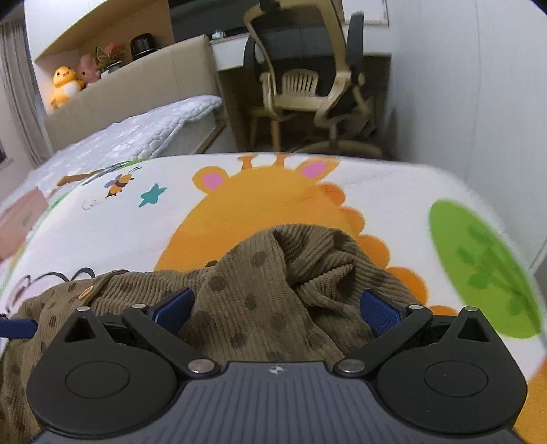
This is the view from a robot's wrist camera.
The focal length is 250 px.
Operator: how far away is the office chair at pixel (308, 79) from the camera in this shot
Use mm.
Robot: Roughly 944 millimetres.
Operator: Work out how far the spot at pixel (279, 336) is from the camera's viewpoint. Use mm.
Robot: Estimated at 103 millimetres.
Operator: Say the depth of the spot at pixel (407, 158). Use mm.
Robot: 1137 millimetres or so.
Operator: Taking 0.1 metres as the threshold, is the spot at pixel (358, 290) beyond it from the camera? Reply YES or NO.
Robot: YES
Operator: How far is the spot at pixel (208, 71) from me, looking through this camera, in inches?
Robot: It's 43.5 inches away.
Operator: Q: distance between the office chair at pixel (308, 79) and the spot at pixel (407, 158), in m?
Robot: Close to 0.632 metres.
